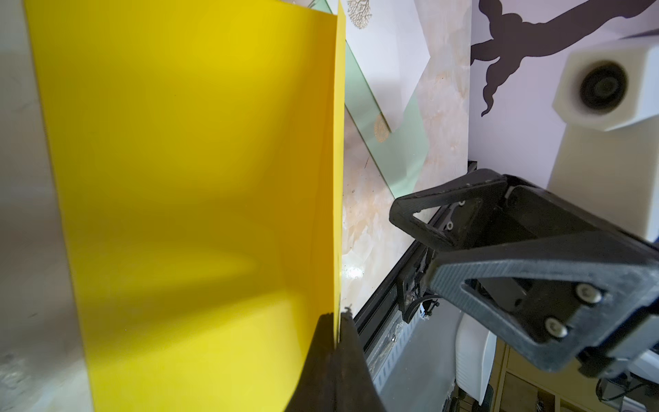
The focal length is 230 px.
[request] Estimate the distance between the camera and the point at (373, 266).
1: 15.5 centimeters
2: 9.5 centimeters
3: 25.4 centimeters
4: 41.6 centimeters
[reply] 3
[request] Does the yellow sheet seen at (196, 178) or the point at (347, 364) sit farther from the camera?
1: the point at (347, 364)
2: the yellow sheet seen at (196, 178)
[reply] 2
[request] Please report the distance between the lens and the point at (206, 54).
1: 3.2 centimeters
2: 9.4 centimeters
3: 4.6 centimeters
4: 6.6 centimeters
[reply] 2
